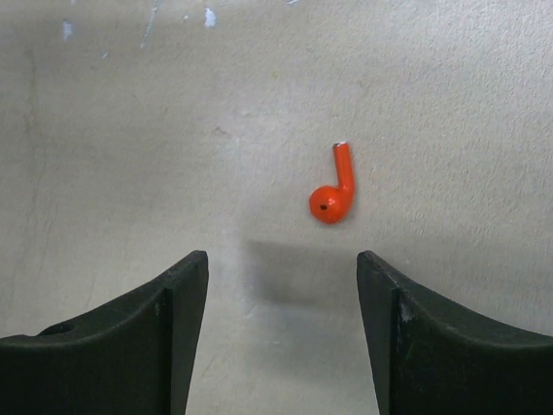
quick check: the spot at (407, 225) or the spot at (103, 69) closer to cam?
the spot at (407, 225)

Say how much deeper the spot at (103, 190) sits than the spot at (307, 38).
approximately 3.3 centimetres

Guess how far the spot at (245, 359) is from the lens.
approximately 17.9 centimetres

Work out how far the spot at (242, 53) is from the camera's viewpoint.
approximately 16.0 centimetres

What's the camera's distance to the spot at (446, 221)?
approximately 14.9 centimetres

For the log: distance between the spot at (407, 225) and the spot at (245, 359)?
approximately 9.7 centimetres

